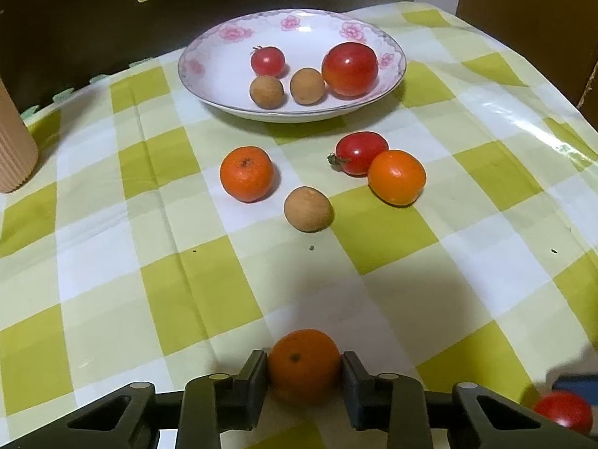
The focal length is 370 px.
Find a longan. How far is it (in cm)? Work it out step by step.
Position in the image: (308, 209)
Opposite edges: (290, 193), (326, 228)
Apparent size = sqrt((326 - 290)^2 + (228 - 193)^2) = 50 px
Actual size ≈ 2.8 cm
Depth = focal length * actual size / apparent size = 370 * 2.8 / 50 = 20.7 cm
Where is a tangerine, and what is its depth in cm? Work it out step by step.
Position in the image: (304, 366)
Opposite edges: (304, 329), (304, 404)
Apparent size = 404 - 329 = 75 px
Actual size ≈ 3.1 cm
Depth = focal length * actual size / apparent size = 370 * 3.1 / 75 = 15.3 cm
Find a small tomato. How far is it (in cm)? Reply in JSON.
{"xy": [267, 60], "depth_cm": 25.9}
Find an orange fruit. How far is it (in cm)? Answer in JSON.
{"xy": [397, 176], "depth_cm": 20.3}
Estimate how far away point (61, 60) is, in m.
0.26
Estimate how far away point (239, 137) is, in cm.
25.0
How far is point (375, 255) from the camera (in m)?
0.20
